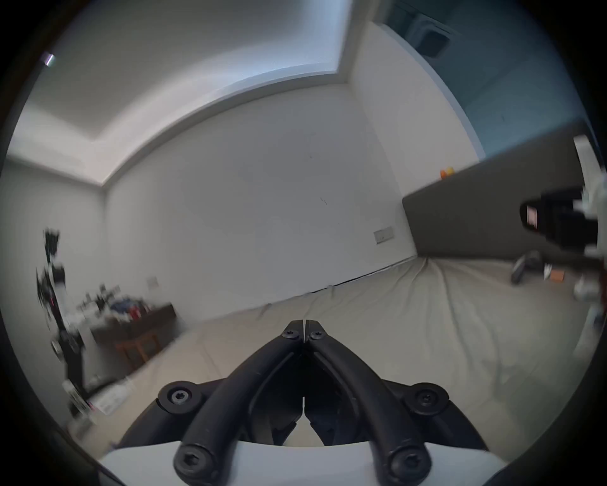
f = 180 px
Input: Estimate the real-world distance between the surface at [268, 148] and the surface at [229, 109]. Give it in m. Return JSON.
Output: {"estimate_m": 0.69}
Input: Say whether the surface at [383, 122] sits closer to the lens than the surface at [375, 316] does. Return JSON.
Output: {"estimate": false}
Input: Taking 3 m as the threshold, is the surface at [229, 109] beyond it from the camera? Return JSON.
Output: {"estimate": false}
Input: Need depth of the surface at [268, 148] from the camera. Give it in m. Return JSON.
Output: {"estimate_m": 1.35}
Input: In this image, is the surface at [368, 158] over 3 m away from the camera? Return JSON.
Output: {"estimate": false}
